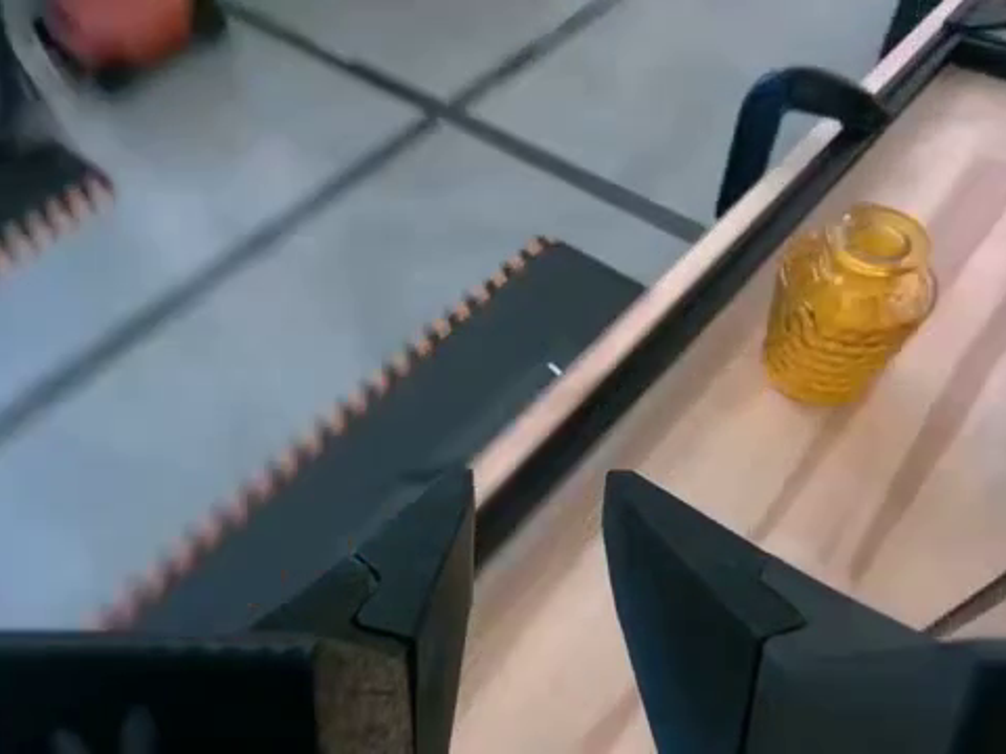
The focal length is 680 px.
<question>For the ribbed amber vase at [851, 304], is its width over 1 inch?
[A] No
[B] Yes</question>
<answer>B</answer>
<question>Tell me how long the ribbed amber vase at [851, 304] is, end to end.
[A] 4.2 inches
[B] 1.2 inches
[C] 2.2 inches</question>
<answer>A</answer>
